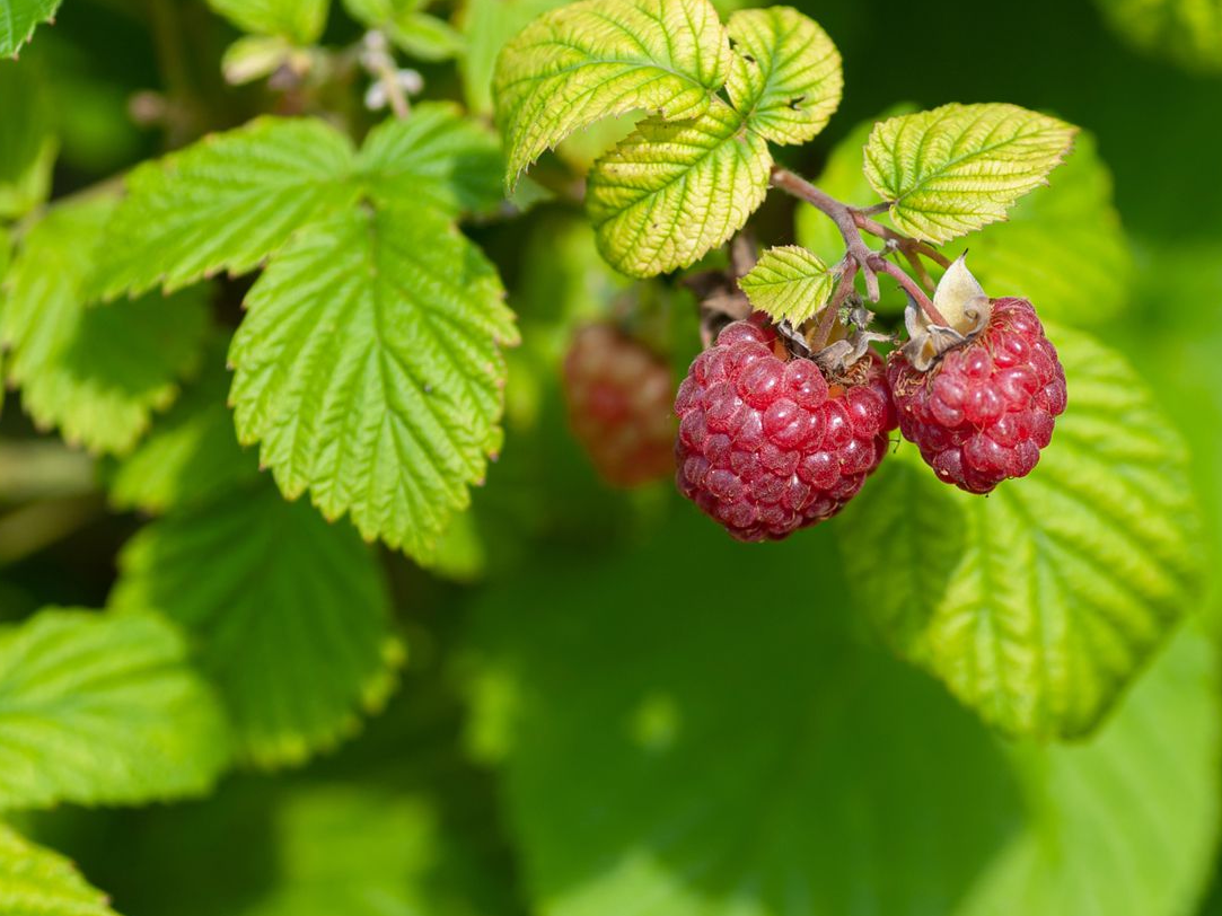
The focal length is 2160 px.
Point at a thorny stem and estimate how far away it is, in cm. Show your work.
Position in the image: (858, 246)
Endpoints: (775, 166), (948, 325)
Apparent size = √((948 - 775)² + (325 - 166)²) = 235 px
Real size ≈ 2.1 cm
Depth = focal length × real size / apparent size = 2160 × 2.1 / 235 = 19.3 cm
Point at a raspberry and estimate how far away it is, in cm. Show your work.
Position in the image: (776, 433)
Endpoints: (678, 440), (894, 424)
Apparent size = √((894 - 678)² + (440 - 424)²) = 217 px
Real size ≈ 1.9 cm
Depth = focal length × real size / apparent size = 2160 × 1.9 / 217 = 18.9 cm
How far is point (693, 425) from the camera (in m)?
0.19
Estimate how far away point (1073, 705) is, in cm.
21.4
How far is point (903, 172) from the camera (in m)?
0.19
